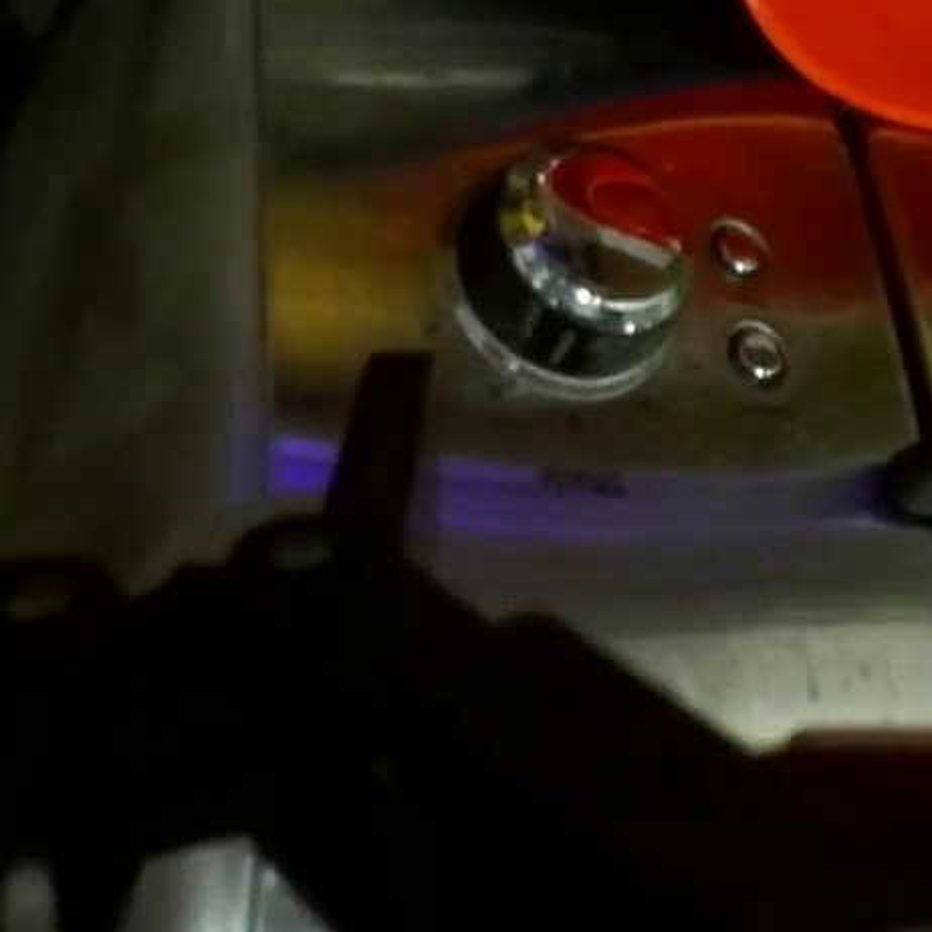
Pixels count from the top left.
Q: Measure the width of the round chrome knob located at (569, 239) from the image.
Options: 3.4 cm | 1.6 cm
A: 3.4 cm
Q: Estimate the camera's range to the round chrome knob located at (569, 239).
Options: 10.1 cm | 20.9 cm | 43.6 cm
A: 20.9 cm
